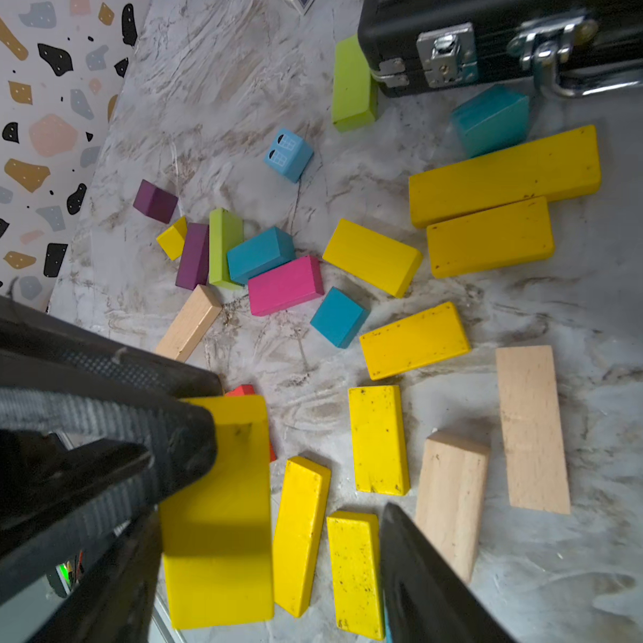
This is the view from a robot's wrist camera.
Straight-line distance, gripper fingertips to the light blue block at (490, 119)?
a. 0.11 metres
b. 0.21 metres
b
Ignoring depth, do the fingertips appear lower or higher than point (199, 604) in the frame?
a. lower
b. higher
b
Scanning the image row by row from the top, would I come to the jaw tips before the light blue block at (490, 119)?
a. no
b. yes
a
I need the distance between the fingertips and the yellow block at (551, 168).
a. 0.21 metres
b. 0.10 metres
a
